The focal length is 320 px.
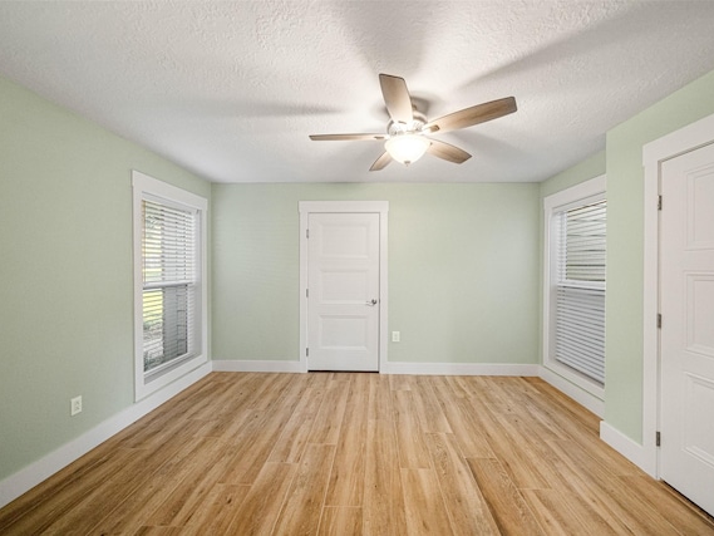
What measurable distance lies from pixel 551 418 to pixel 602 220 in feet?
5.93

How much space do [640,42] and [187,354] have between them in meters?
4.34

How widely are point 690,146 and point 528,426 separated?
7.06ft

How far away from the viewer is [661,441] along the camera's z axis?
1.85 metres

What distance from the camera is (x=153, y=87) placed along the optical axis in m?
1.79

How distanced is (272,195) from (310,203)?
48 centimetres

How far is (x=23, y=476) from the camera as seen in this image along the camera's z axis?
1.82 meters

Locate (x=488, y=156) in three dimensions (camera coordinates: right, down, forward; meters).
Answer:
(1.20, -1.01, 2.83)

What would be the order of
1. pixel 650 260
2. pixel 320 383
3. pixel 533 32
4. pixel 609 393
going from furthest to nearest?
1. pixel 320 383
2. pixel 609 393
3. pixel 650 260
4. pixel 533 32

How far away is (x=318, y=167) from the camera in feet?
10.5

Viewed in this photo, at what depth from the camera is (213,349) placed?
12.9ft

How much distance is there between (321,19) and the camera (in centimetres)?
128

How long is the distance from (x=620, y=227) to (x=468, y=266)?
1.71m

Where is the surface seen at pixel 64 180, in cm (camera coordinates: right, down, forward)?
(-187, -56, 208)

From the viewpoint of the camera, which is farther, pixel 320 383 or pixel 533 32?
pixel 320 383

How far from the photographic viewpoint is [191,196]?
3.44 meters

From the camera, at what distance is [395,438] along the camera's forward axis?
92.1 inches

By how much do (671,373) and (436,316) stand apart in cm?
219

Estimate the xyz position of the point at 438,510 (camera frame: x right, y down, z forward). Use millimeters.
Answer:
(429, 1267, 1639)

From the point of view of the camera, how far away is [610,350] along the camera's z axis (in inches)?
88.9

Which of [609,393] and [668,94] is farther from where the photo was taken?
[609,393]

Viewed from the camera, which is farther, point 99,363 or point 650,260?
point 99,363

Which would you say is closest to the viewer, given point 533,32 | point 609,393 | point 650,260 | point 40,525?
point 533,32
